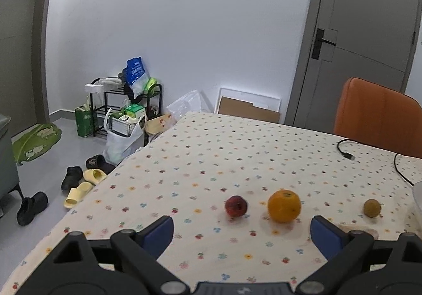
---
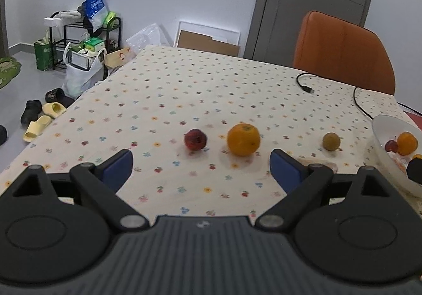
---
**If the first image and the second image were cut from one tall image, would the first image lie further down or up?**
up

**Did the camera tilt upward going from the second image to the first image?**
yes

